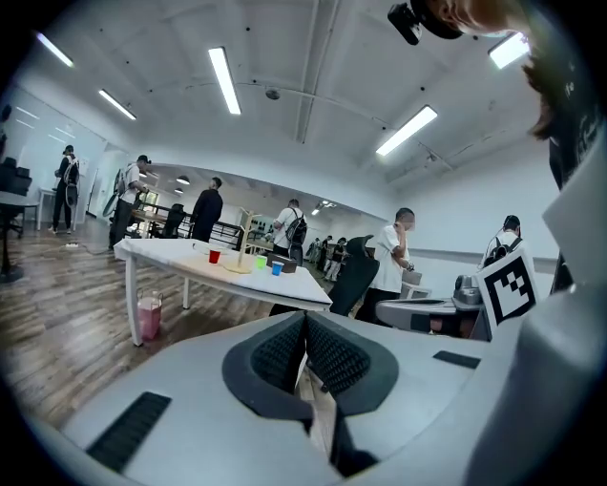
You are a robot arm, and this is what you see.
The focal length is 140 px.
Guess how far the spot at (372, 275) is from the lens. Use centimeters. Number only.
91.1
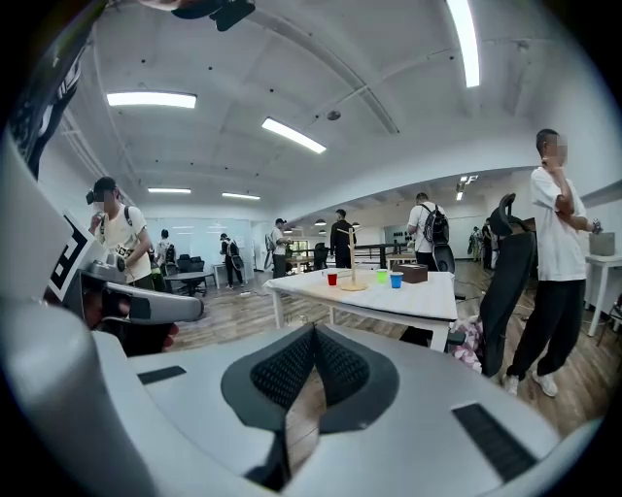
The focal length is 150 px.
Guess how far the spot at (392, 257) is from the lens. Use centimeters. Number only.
292.9
